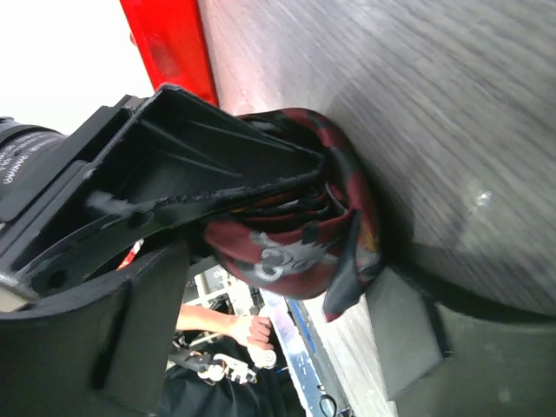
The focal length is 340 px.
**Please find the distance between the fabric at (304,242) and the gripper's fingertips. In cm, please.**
2.8

